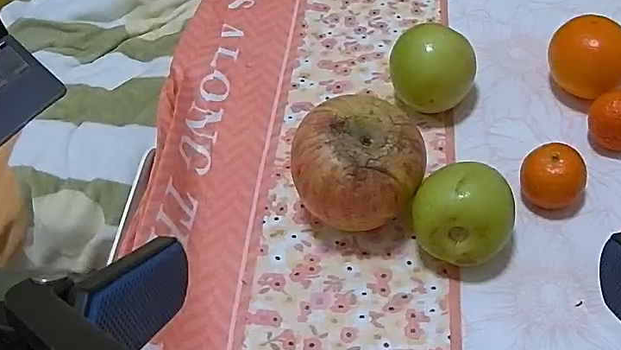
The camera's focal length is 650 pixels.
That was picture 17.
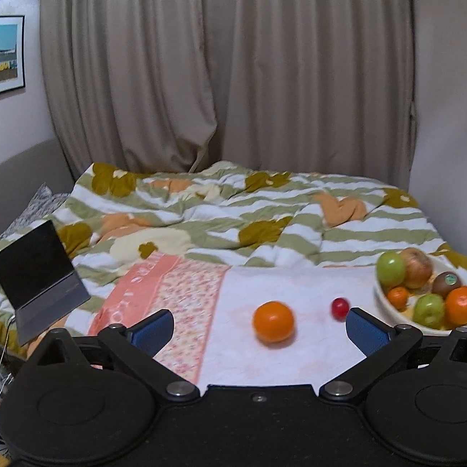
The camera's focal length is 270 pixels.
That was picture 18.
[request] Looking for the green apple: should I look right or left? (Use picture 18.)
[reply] Right
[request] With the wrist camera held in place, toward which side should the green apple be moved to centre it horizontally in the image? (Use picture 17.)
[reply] Left
